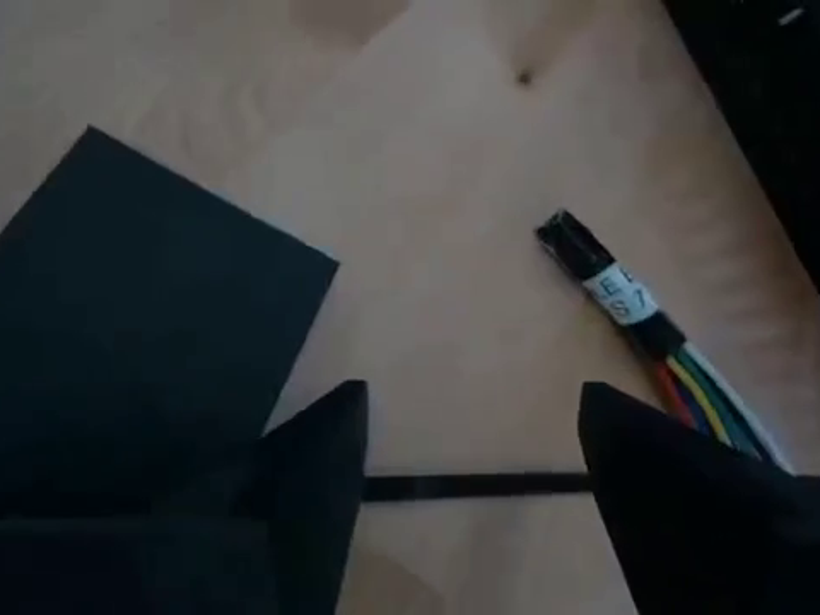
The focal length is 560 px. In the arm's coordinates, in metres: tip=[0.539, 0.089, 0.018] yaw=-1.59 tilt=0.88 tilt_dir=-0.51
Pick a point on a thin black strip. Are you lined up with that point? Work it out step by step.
Thin black strip: at (465, 487)
Going straight down, the gripper lands at: (453, 411)
Error right in the image ≈ 0.003 m
Error up in the image ≈ -0.015 m
Image right, in the arm's axes = (cos(yaw), sin(yaw)) = (cos(-1.59), sin(-1.59)) = (-0.019, -1.000)
Image up, in the arm's axes = (-sin(yaw), cos(yaw)) = (1.000, -0.019)
Move = error right × image right + error up × image up = 0.003 × (-0.019, -1.000) + (-0.015) × (1.000, -0.019) = (-0.015, -0.003) m
Goal = tip + move = (0.539, 0.089) + (-0.015, -0.003) = (0.524, 0.086) m
Length of the move = √((-0.015)² + (-0.003)²) = 0.015 m
Lined up (within 0.02 m)? 0.015 < 0.02, so yes
